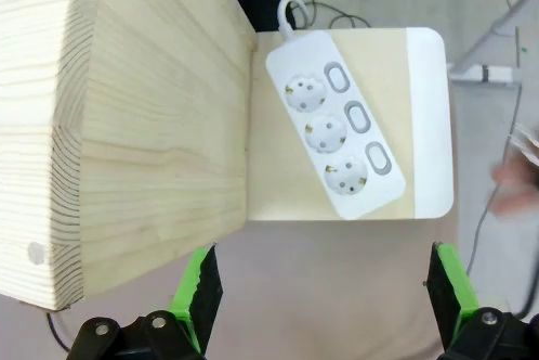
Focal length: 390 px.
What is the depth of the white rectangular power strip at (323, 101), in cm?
35.5
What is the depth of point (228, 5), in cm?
30.1
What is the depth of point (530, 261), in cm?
124.2
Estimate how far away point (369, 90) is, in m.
0.386
